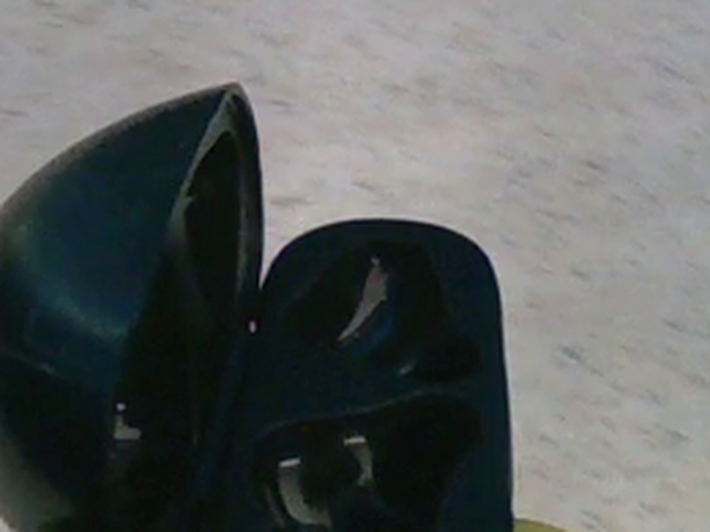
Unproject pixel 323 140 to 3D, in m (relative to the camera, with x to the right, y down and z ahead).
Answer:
(-0.009, -0.036, 0.301)

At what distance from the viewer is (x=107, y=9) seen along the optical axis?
29.2 centimetres

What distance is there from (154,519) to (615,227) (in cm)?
28.2

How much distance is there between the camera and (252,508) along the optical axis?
0.231ft

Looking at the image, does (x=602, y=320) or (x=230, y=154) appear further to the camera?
(x=602, y=320)

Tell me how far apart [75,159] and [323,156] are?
0.225 m

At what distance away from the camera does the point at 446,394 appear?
0.079 metres

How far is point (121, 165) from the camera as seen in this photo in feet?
0.247

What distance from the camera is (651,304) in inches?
12.73

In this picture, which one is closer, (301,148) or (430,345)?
(430,345)

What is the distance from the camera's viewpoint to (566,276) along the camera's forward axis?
1.033ft

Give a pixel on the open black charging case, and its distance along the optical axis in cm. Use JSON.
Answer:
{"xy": [361, 503], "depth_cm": 7.6}

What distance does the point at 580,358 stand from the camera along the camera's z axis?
1.000 feet

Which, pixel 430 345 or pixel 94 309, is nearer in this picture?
pixel 94 309

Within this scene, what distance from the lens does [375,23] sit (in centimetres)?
32.8

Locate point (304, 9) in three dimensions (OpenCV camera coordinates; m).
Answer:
(-0.015, -0.078, 0.319)
